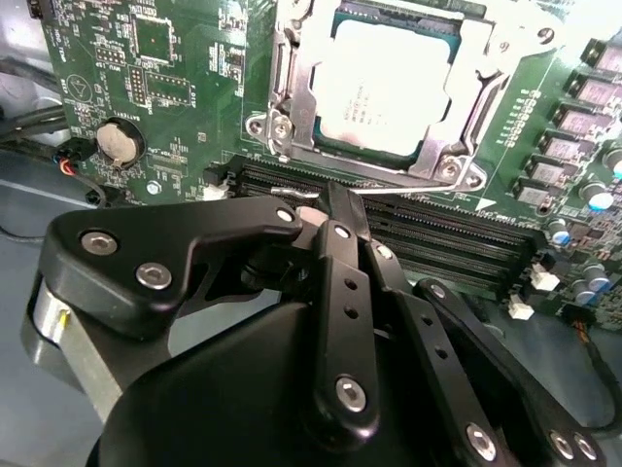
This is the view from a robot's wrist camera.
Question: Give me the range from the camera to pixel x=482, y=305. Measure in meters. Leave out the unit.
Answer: 0.195

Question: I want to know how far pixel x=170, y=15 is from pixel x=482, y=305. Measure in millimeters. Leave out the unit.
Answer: 192

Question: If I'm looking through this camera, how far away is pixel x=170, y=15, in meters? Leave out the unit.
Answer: 0.146

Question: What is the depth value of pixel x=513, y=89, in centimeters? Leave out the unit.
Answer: 13.6

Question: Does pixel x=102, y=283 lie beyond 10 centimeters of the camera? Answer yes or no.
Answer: no

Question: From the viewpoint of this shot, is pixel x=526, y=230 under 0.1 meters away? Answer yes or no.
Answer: no

